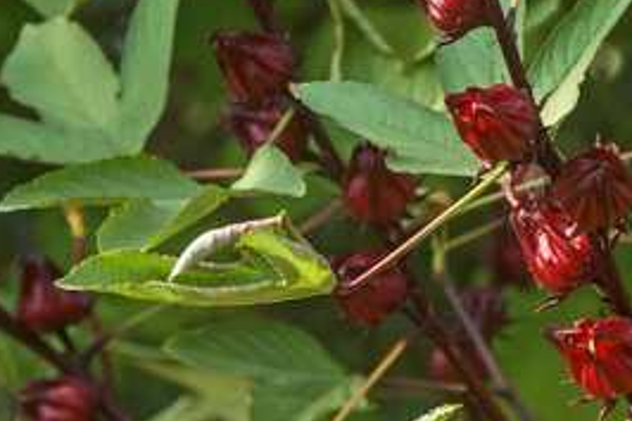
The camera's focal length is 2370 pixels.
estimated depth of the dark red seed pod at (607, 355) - 78.6 cm
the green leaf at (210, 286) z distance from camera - 77.1 cm
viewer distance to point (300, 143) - 92.0 cm
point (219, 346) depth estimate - 104.2 cm
